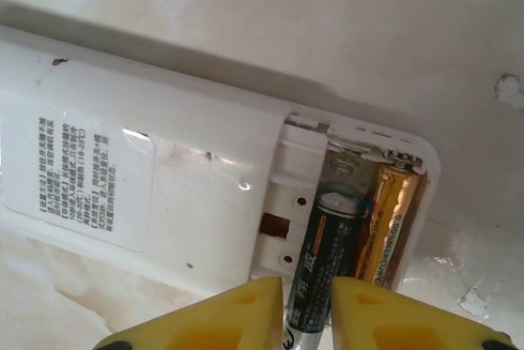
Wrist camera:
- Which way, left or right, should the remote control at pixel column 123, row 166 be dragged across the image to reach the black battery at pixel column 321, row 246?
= right
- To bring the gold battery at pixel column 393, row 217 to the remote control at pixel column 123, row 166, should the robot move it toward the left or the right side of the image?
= left
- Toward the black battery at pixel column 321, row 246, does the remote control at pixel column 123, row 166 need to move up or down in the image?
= down
